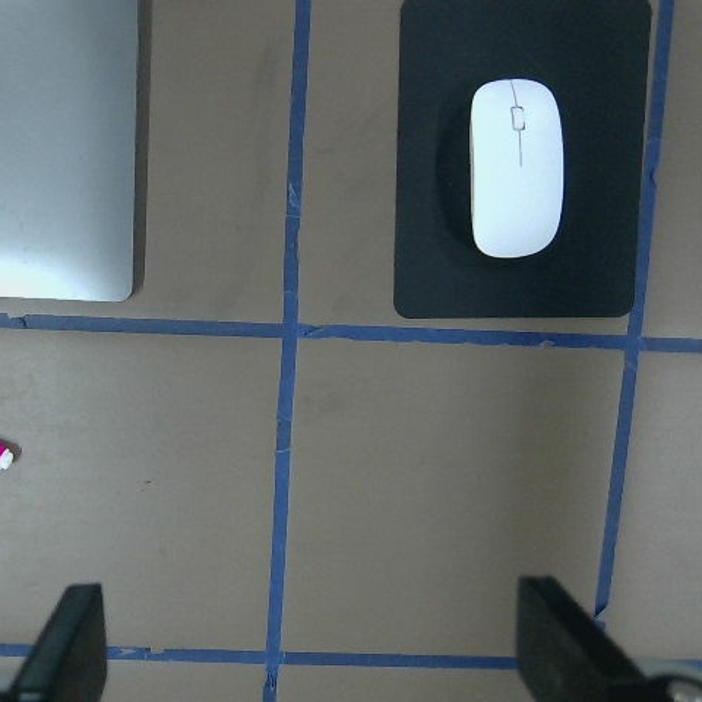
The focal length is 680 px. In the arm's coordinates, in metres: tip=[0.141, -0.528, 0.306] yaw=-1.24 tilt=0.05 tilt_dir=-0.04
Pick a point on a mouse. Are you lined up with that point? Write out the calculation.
Mouse: pixel (518, 146)
Spot straight below the gripper: (267, 404)
Offset right in the picture ≈ 0.161 m
Offset up in the picture ≈ 0.164 m
Picture right, in the arm's axes = (cos(yaw), sin(yaw)) = (cos(-1.24), sin(-1.24)) = (0.325, -0.946)
Picture up, in the arm's axes = (-sin(yaw), cos(yaw)) = (0.946, 0.325)
Move = offset right * picture right + offset up * picture up = 0.161 * (0.325, -0.946) + 0.164 * (0.946, 0.325) = (0.207, -0.099) m
Goal = tip + move = (0.141, -0.528) + (0.207, -0.099) = (0.348, -0.627) m
Distance to move = sqrt(0.207^2 + (-0.099)^2) = 0.229 m
Lined up (within 0.02 m)? 0.229 >= 0.02, so no
